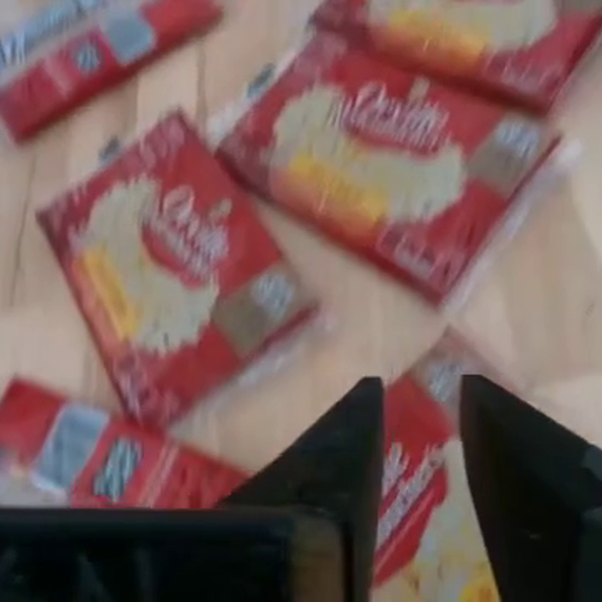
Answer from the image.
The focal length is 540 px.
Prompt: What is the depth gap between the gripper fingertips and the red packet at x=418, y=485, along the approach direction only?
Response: 70 millimeters

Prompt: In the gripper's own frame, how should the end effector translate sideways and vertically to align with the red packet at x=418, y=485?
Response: 9 millimeters to the right; 80 millimeters down

